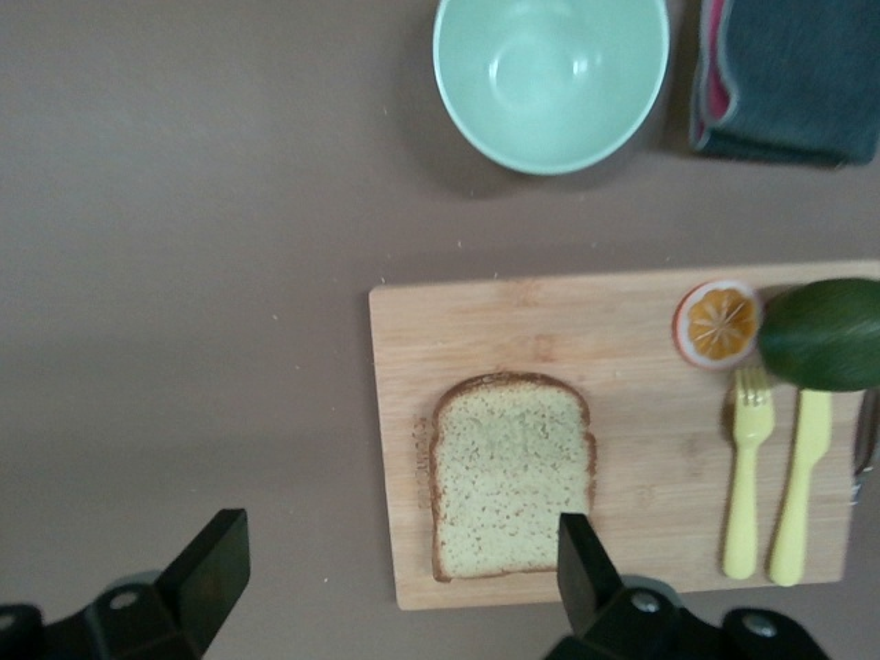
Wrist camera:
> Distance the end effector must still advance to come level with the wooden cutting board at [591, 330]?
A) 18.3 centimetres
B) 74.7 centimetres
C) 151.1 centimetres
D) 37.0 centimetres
A
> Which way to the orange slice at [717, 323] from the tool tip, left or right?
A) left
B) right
B
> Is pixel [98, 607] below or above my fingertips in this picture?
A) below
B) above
A
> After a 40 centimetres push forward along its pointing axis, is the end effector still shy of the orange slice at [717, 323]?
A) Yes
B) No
B
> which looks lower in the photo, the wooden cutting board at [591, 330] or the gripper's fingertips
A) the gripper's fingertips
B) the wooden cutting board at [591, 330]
A
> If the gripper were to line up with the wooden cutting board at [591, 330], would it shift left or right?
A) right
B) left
A
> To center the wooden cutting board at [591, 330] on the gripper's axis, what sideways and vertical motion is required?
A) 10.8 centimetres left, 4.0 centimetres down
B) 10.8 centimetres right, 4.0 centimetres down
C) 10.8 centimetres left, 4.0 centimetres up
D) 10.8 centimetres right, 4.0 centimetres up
D
